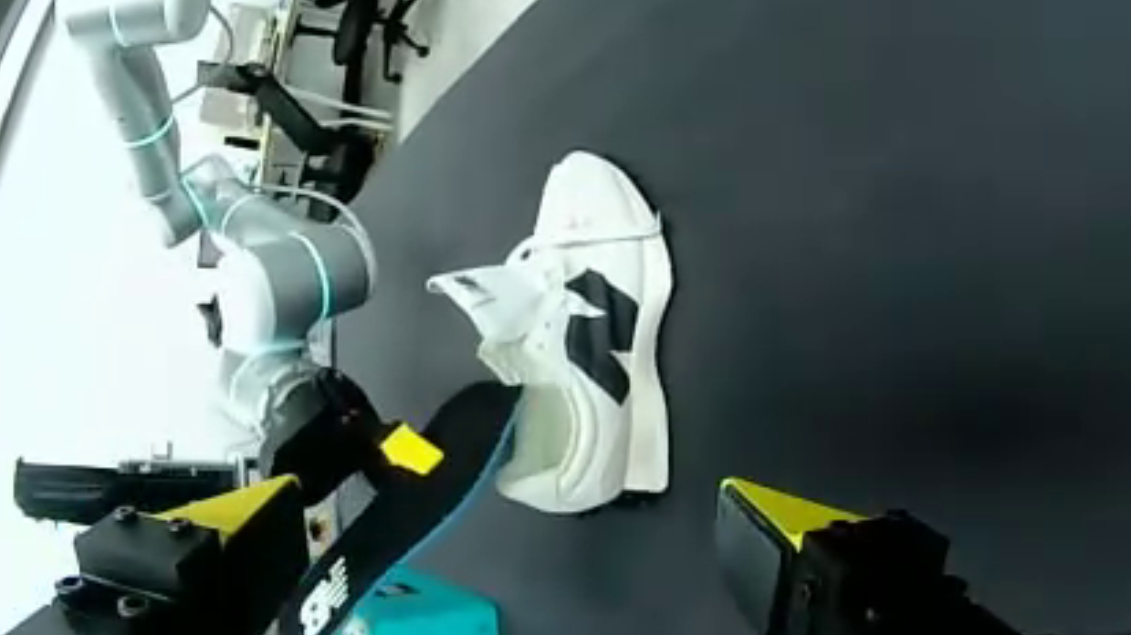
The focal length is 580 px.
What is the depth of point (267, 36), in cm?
363.4
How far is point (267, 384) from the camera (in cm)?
52.2
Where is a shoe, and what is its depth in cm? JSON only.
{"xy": [568, 318], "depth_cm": 40.6}
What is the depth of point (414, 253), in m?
0.854
